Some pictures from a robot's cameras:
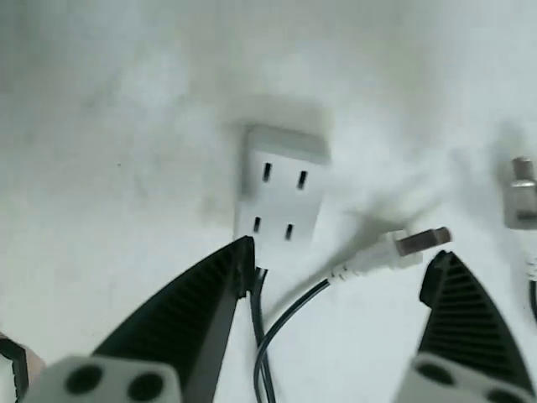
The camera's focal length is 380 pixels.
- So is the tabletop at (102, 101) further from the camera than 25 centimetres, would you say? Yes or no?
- no
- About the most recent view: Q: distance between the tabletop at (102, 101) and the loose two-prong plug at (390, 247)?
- about 12.8 centimetres
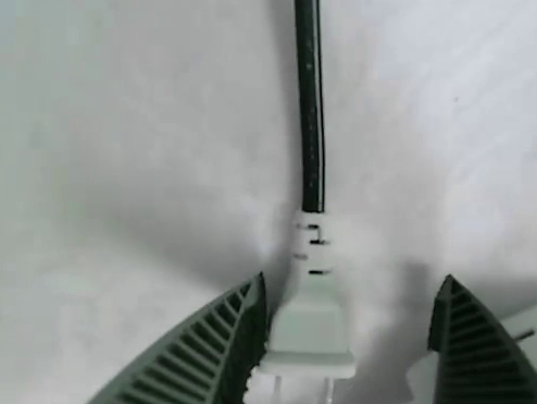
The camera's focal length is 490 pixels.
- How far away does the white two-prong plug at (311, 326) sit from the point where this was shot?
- about 12.2 centimetres
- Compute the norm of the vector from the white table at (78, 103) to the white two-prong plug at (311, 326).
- about 7.7 centimetres
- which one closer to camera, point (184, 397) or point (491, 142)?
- point (184, 397)
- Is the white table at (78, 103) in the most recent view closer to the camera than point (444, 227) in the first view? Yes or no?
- yes
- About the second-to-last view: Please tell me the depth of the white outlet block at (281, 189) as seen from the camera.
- about 14.1 centimetres
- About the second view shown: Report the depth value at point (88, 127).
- about 11.9 centimetres
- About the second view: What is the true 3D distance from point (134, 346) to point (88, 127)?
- about 5.7 centimetres
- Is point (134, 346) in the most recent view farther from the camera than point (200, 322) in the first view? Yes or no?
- yes
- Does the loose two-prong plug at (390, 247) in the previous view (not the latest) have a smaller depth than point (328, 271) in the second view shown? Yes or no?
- no
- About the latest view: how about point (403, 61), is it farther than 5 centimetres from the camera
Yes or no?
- yes
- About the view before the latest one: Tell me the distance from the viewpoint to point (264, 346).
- about 19.2 centimetres
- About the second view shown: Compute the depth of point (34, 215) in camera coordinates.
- about 12.3 centimetres
